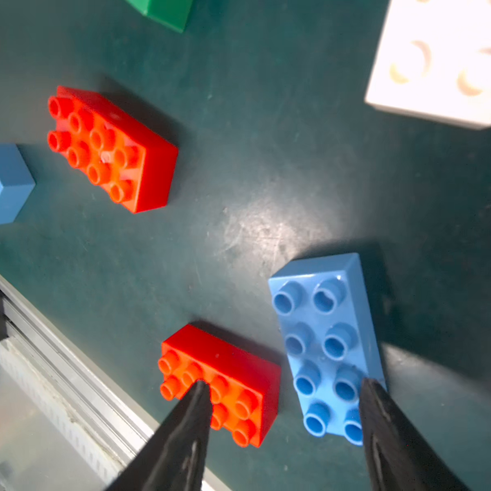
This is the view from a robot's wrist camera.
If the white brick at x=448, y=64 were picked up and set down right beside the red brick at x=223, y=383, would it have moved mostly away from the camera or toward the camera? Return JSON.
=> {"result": "away from the camera"}
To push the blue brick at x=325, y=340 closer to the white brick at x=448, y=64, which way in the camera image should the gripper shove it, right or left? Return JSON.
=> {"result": "right"}
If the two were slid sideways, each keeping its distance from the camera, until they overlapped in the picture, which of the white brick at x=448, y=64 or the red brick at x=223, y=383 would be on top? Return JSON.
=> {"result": "the white brick"}
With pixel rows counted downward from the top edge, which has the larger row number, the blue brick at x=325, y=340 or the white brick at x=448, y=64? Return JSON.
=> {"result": "the blue brick"}
